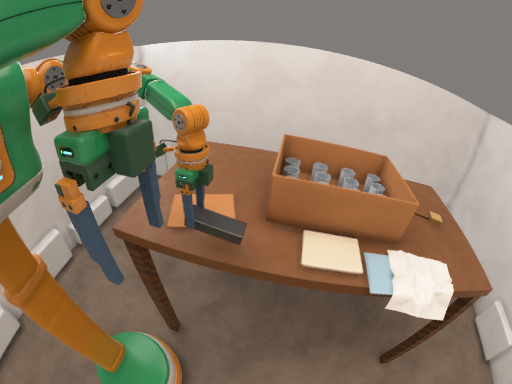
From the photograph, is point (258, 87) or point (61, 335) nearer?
point (61, 335)

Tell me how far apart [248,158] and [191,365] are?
1.07 meters

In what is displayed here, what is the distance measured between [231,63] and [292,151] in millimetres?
1149

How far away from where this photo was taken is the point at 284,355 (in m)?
0.95

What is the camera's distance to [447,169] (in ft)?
5.24

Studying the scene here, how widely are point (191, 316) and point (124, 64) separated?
128.3 cm

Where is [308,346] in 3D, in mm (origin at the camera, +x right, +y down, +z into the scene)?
(285, 838, 994)

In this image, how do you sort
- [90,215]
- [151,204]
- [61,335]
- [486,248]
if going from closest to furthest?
1. [90,215]
2. [151,204]
3. [61,335]
4. [486,248]

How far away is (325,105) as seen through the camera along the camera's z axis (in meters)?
1.61

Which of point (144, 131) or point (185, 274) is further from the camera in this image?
point (185, 274)

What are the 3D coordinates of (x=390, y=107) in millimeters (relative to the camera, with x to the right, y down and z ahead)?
(1074, -674, 1482)

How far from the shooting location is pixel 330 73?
4.802 feet

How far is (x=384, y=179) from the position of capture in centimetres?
79.2

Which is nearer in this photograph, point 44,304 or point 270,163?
point 44,304

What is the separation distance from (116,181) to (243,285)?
4.545 ft

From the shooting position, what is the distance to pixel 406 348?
0.72m

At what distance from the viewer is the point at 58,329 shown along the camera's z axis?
0.37 m

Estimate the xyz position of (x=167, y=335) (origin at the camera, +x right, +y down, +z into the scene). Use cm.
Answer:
(-47.6, 77.2, 97.1)

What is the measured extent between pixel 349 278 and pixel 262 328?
2.656 feet

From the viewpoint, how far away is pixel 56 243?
1.07 meters

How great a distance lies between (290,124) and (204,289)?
1383mm

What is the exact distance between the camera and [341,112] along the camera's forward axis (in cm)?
161.0

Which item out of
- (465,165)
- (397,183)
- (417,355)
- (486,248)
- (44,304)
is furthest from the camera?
(465,165)
